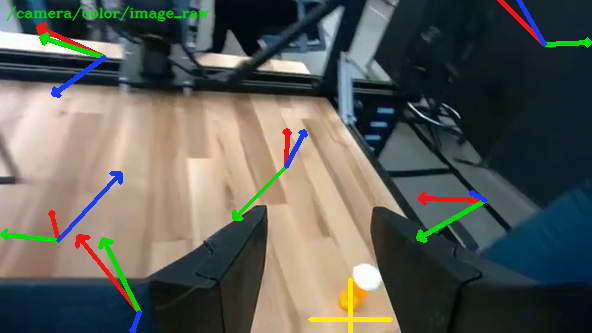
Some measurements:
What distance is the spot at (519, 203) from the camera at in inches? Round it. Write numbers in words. Eighty-three inches
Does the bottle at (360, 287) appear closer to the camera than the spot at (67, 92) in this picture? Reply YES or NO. YES
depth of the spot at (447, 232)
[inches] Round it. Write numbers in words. Sixteen inches
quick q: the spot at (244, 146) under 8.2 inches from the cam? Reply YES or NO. NO
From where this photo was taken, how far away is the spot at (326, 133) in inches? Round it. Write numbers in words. Twenty-four inches
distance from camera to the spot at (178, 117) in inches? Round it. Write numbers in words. Twenty-one inches
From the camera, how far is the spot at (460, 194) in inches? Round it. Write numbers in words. Eighty inches
